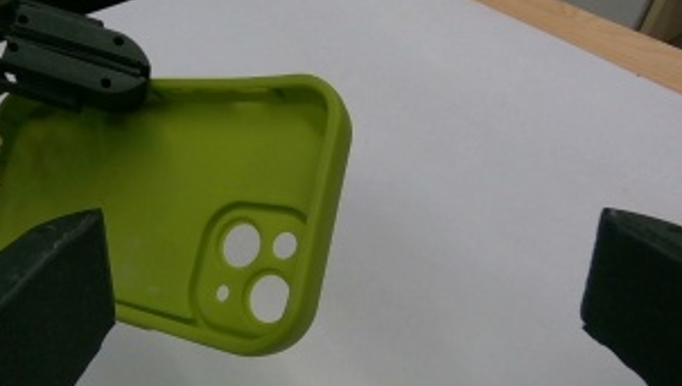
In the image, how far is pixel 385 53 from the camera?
42.8 cm

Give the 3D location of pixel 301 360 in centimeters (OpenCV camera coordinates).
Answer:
(-2.0, 8.3, 24.3)

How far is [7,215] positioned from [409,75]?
1.017ft

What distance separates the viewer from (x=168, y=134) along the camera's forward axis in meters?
0.156

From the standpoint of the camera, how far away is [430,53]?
1.398 feet

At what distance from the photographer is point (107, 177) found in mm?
161

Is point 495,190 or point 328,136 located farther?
point 495,190

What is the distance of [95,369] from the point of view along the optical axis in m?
0.238

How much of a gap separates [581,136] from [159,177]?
0.990 ft

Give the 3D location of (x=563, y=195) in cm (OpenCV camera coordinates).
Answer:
(13.7, 0.1, 31.5)

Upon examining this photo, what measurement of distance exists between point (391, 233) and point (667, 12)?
4.809 feet

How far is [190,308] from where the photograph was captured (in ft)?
0.439

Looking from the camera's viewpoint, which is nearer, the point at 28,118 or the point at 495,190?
the point at 28,118

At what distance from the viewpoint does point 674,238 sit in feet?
0.267

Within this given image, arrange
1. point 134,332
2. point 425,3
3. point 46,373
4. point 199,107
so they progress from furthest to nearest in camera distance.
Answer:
point 425,3 → point 134,332 → point 199,107 → point 46,373

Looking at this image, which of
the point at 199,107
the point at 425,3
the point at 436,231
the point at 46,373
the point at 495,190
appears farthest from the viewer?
the point at 425,3

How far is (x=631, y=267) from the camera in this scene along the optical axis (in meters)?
0.085

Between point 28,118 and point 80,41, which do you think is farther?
point 28,118

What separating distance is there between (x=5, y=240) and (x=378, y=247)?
7.38 inches

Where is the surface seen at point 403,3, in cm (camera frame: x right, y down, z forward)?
(6.0, -18.6, 48.6)

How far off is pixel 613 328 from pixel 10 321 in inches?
3.76

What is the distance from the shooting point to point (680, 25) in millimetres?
1527

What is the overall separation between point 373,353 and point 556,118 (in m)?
0.226
